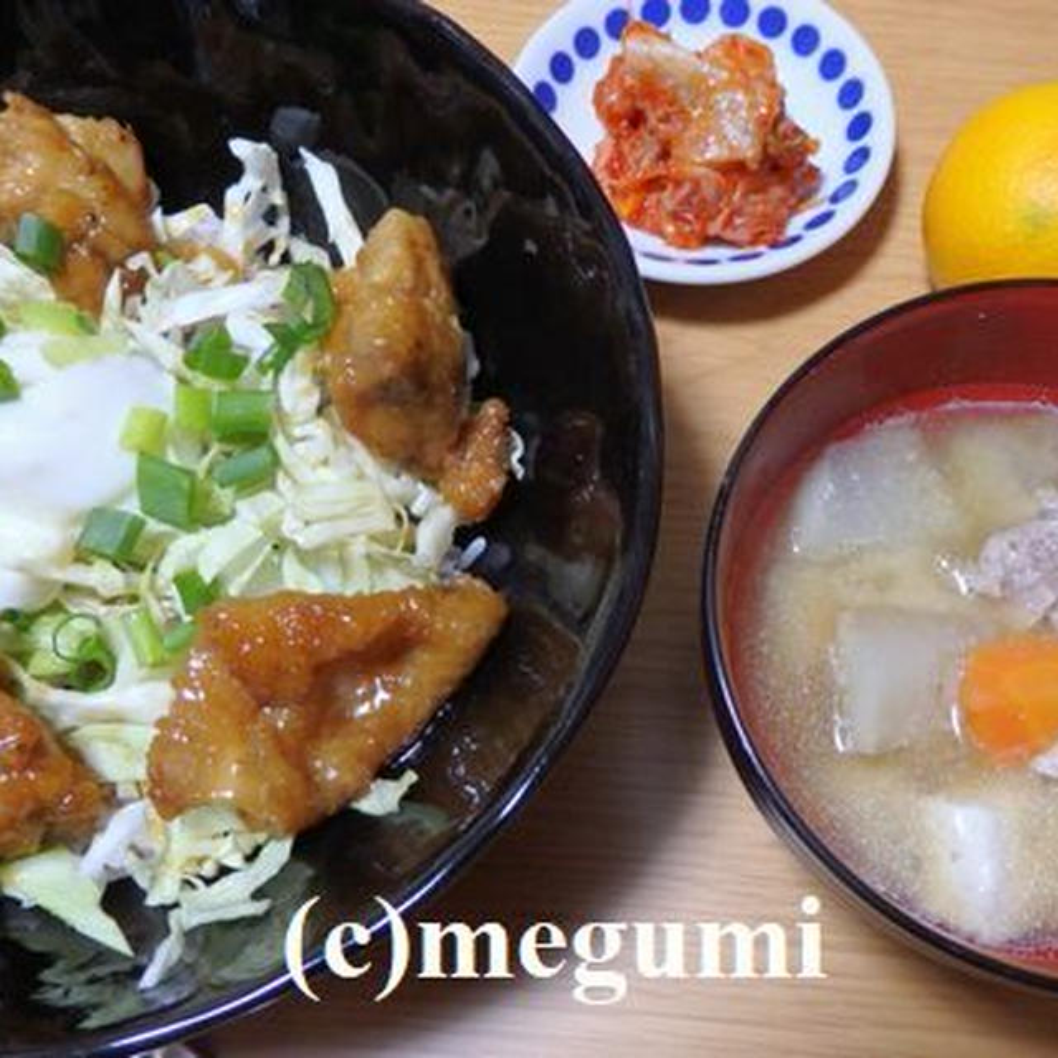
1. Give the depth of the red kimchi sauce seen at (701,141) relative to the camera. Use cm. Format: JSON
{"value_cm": 46.1}
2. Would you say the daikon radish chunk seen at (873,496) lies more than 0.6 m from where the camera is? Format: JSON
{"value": false}
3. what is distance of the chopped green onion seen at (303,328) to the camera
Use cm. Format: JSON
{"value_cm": 40.1}
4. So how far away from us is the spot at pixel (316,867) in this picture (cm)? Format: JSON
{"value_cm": 37.2}
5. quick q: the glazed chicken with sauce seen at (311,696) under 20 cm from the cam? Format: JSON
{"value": false}
